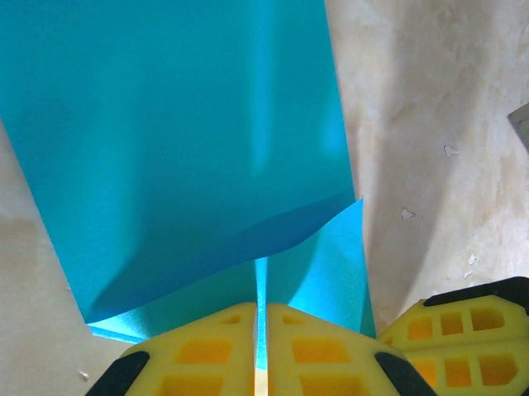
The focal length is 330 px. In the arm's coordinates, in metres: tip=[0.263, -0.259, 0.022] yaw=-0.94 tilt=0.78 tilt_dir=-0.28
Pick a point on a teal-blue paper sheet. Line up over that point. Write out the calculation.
Teal-blue paper sheet: at (175, 127)
Where the gripper would land: (246, 311)
Error right in the picture ≈ -0.025 m
Error up in the picture ≈ 0.053 m
Picture right, in the arm's axes = (cos(yaw), sin(yaw)) = (cos(-0.94), sin(-0.94)) = (0.590, -0.808)
Picture up, in the arm's axes = (-sin(yaw), cos(yaw)) = (0.808, 0.590)
Move = error right × picture right + error up × picture up = -0.025 × (0.590, -0.808) + 0.053 × (0.808, 0.590) = (0.028, 0.051) m
Target = tip + move = (0.263, -0.259) + (0.028, 0.051) = (0.291, -0.208) m
Distance to move = √(0.028² + 0.051²) = 0.058 m
Lined up before the move (within 0.02 m)? 0.058 ≥ 0.02, so no
